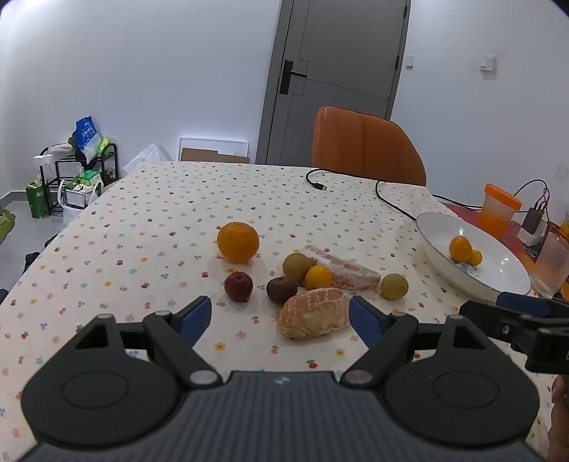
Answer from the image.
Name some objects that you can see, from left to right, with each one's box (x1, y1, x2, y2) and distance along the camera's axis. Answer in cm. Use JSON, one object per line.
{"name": "orange fruit", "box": [217, 222, 259, 264], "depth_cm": 24.4}
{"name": "dark brown round fruit", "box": [224, 272, 253, 302], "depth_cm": 20.9}
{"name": "dark brown round fruit", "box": [266, 276, 298, 305], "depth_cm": 21.2}
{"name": "olive green round fruit", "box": [283, 253, 313, 281], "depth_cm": 24.1}
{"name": "small yellow fruit", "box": [305, 265, 333, 290], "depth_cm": 23.3}
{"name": "brown leather chair", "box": [312, 106, 426, 186], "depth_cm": 69.2}
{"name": "olive green round fruit", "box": [381, 273, 409, 300], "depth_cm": 23.6}
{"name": "white bowl", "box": [416, 213, 531, 302], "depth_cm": 30.7}
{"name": "orange fruit", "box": [449, 236, 472, 263], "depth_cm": 30.9}
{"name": "small yellow fruit", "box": [467, 249, 483, 266], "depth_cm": 31.4}
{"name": "orange plastic container", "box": [477, 184, 522, 240], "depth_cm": 42.7}

